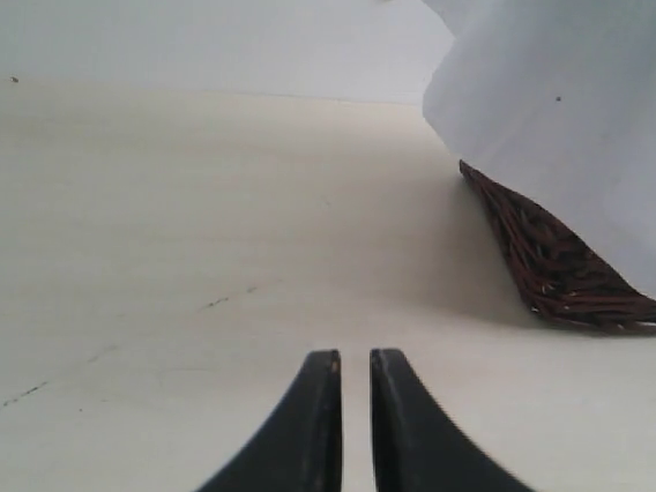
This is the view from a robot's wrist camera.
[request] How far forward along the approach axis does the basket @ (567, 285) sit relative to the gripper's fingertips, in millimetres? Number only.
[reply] 247
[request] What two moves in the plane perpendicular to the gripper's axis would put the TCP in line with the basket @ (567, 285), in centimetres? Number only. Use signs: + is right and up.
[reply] (14.5, -9.1)
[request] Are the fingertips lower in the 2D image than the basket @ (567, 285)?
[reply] yes
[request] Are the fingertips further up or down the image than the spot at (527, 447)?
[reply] up
